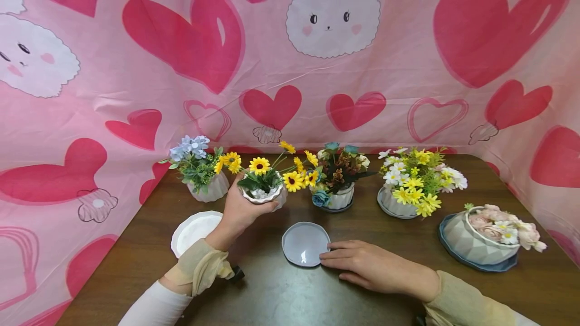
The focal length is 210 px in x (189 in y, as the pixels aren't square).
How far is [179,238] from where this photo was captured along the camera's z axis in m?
0.498

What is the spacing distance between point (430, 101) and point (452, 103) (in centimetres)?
5.6

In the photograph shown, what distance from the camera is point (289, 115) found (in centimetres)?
57.1

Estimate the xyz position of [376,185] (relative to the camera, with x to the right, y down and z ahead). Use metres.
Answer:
(0.245, 0.074, 0.600)

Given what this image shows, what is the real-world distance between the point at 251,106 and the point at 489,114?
0.636 metres

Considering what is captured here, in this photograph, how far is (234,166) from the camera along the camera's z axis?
0.398m

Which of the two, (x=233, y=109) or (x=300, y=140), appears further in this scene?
(x=300, y=140)

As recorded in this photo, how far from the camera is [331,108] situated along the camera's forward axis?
0.551 metres

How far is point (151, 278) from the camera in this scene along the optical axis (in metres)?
0.447

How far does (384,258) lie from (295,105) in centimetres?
42.0

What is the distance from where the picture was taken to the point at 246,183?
42.2cm

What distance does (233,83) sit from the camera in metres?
0.495

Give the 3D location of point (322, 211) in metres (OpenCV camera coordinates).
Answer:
(0.082, 0.142, 0.544)

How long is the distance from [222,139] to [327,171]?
356 mm

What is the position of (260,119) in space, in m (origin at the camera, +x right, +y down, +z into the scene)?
(-0.084, -0.131, 0.586)

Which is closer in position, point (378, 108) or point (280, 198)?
point (280, 198)

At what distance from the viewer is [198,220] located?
0.525 m

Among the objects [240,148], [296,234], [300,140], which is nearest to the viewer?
[296,234]

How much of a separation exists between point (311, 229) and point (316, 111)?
1.087 ft

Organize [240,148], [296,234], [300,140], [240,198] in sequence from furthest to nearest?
[240,148]
[300,140]
[296,234]
[240,198]

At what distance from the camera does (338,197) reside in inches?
19.78

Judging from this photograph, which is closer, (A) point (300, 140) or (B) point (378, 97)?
(B) point (378, 97)

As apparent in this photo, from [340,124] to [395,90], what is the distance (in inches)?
6.42
